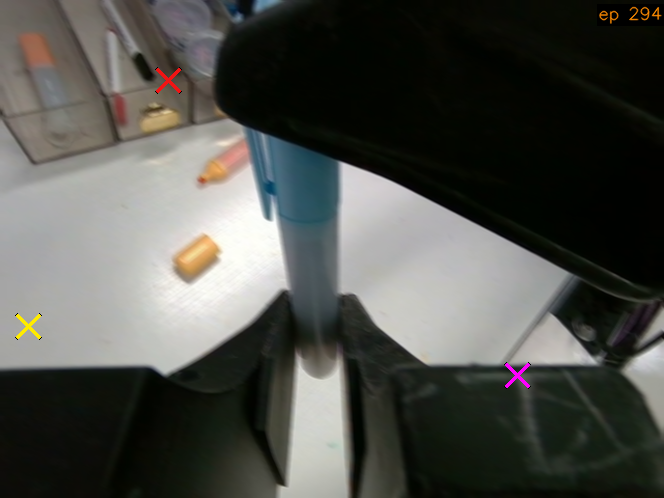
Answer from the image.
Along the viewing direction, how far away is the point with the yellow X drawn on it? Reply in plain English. Estimated at 32.8 centimeters.
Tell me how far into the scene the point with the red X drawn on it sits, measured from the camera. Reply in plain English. Approximately 45.4 centimeters.
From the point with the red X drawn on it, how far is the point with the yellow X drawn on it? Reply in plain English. Looks like 29.1 centimeters.
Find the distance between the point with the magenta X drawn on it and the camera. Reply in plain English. 3.5 centimeters, roughly.
